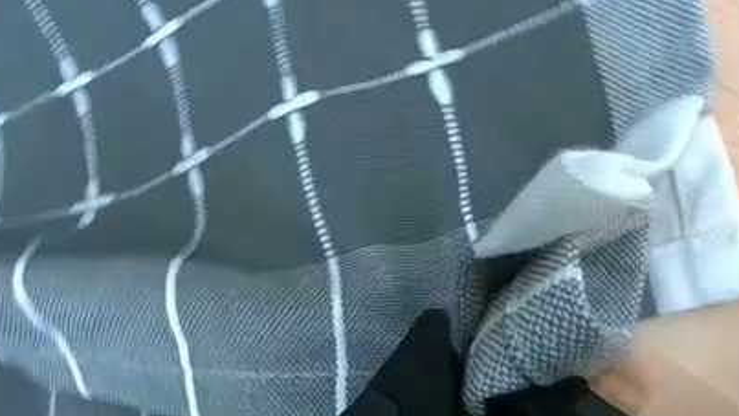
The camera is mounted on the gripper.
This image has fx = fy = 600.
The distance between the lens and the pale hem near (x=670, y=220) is 12.4 centimetres.
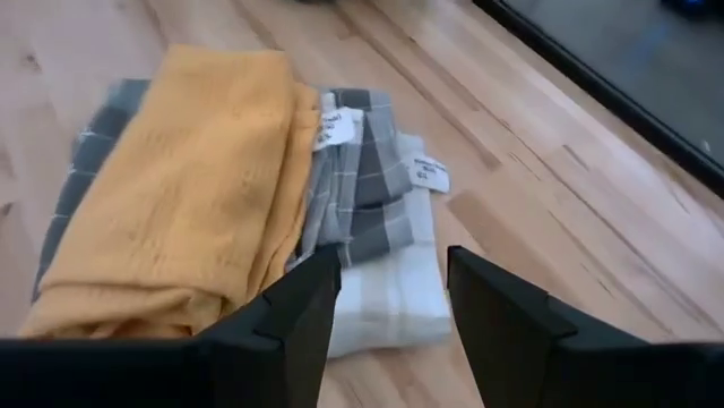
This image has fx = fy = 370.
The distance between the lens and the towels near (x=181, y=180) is 24.2 centimetres.
